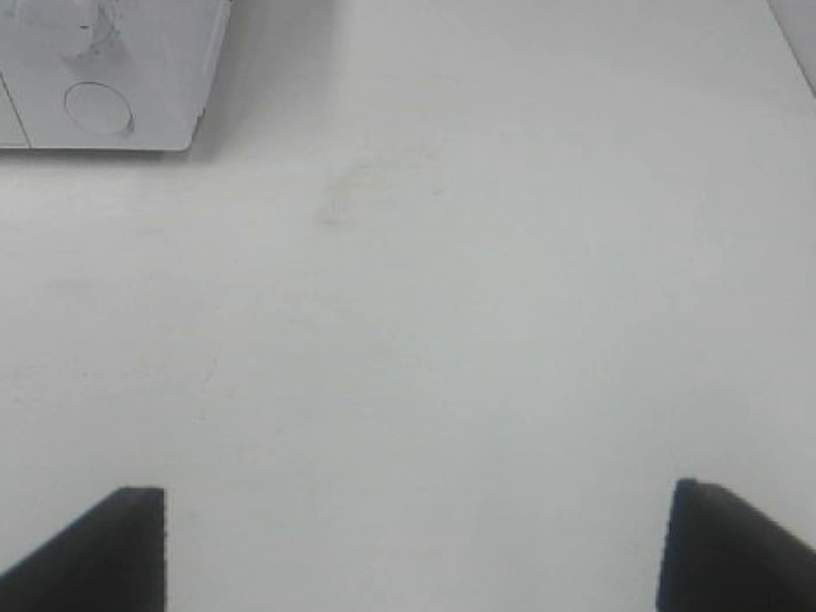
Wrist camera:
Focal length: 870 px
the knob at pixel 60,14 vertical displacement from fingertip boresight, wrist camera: 6 cm up.
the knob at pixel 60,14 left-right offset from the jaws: 16 cm to the left.
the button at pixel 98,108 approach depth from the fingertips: 40 cm.
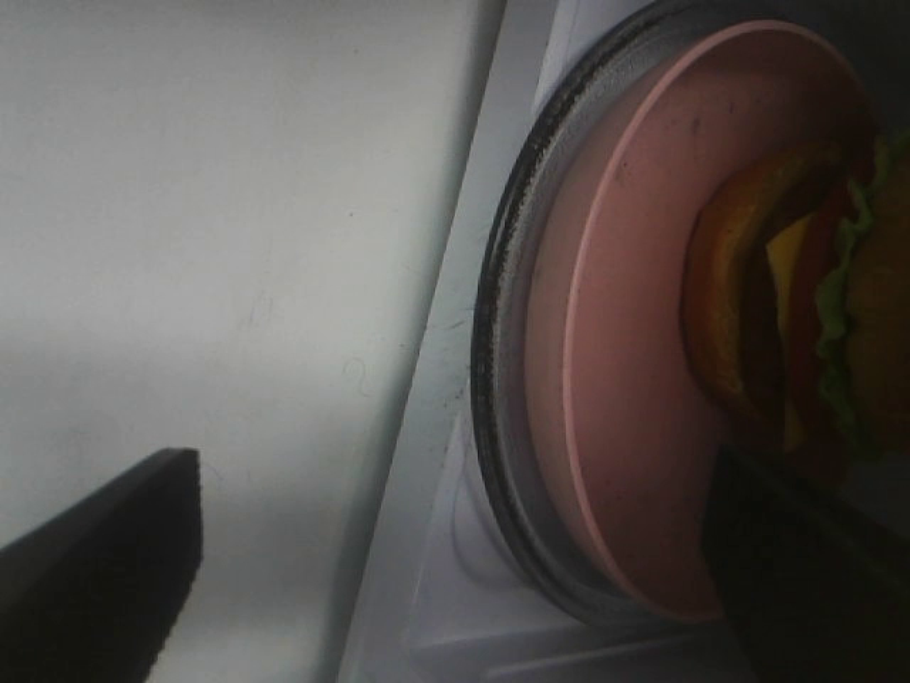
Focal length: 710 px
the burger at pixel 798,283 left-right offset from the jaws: 11 cm to the right.
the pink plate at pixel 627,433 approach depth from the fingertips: 13 cm.
